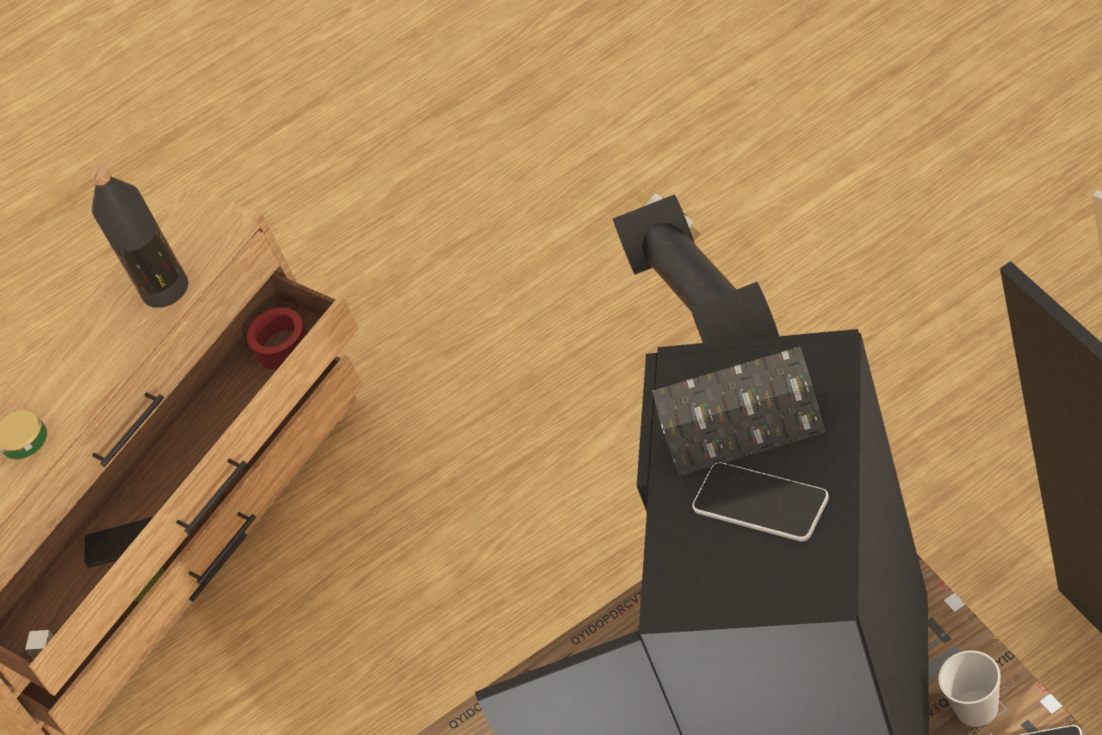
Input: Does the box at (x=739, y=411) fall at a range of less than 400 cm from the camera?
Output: yes
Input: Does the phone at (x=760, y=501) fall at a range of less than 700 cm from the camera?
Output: yes
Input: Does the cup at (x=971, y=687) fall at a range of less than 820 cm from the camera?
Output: yes
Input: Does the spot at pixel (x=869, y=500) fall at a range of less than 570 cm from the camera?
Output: yes
